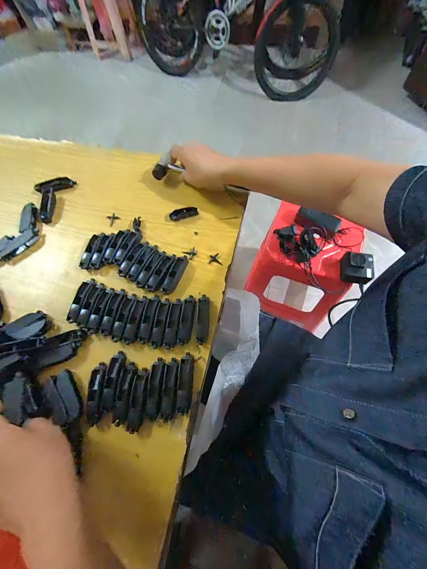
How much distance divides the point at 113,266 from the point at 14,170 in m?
0.356

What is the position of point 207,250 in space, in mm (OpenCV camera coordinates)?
(-10, -58, 403)

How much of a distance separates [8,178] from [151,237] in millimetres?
364

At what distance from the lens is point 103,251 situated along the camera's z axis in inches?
15.61

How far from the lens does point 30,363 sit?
12.42 inches

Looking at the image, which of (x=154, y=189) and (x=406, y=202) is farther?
(x=154, y=189)

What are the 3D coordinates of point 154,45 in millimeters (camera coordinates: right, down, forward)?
(-500, -2030, 2000)

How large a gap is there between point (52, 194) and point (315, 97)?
2139 mm

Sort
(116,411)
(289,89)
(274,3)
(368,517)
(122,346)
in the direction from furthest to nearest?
(289,89) > (274,3) > (122,346) > (116,411) > (368,517)

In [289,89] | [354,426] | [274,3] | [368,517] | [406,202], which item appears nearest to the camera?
[368,517]

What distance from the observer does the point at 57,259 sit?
16.21 inches

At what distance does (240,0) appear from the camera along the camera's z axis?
4.983 ft

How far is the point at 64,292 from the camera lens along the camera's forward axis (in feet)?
1.257

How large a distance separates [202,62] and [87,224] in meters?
2.471

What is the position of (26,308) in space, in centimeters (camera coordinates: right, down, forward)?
(-29.7, 3.8, 37.5)

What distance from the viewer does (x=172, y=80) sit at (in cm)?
215.5

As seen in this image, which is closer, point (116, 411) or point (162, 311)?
point (116, 411)

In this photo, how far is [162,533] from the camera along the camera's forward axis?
0.243 metres

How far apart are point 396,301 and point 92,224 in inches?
18.34

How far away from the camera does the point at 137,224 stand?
41.9 centimetres

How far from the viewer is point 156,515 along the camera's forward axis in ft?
0.835

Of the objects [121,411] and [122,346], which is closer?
[121,411]

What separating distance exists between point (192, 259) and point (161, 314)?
0.348 feet
